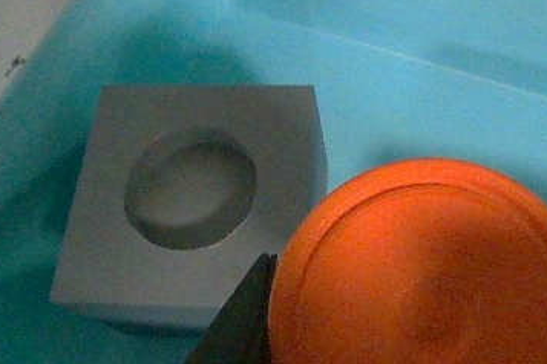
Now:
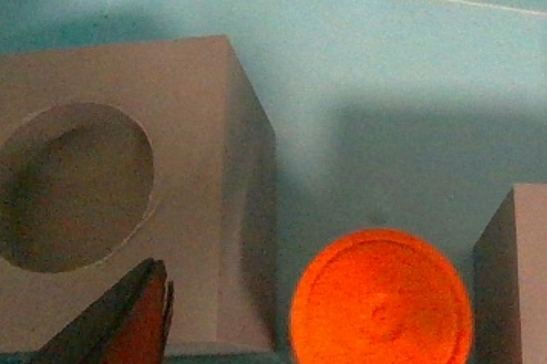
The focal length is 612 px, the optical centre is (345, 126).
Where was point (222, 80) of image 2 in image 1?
[311, 125]
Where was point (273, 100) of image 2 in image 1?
[330, 141]
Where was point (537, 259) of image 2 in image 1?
hidden
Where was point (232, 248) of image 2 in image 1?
hidden
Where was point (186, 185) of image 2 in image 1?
[278, 200]
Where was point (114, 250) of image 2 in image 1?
[221, 241]
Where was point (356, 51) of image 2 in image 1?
[402, 110]
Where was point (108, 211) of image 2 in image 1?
[215, 212]
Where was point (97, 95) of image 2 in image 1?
[215, 124]
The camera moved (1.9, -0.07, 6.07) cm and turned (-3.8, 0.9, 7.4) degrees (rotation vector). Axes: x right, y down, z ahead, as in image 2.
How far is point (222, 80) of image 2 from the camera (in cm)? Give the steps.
Same point in image 1: (311, 125)
Lens distortion: small
With the camera's turn undone = (311, 125) rotated by (3.8, -0.9, -7.4) degrees = (299, 89)
Shift in x = 299 - 222 = 77 px
Pixels from centre = 299 - 345 = -46 px
Depth = (focal length * move right - pixels from centre * move ahead) / shift = (612 * 1.9 - (-46) * 6.07) / 77 = (1162.8 - (-279.22)) / 77 = 1442.02 / 77 = 18.7 cm
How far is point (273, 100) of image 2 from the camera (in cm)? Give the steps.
Same point in image 1: (330, 141)
Lens distortion: small
With the camera's turn undone = (330, 141) rotated by (3.8, -0.9, -7.4) degrees = (320, 103)
Shift in x = 320 - 273 = 47 px
Pixels from centre = 320 - 345 = -25 px
Depth = (focal length * move right - pixels from centre * move ahead) / shift = (612 * 1.9 - (-25) * 6.07) / 47 = (1162.8 - (-151.75)) / 47 = 1314.55 / 47 = 28.0 cm
